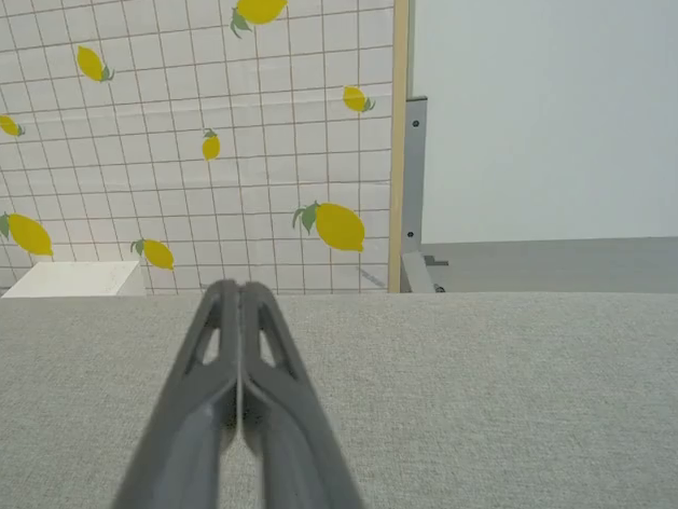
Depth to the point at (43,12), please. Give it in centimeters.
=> 74.8 centimetres
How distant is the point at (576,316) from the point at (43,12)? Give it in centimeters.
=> 82.4 centimetres
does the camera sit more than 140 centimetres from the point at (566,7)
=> No
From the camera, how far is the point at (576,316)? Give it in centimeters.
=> 40.2 centimetres
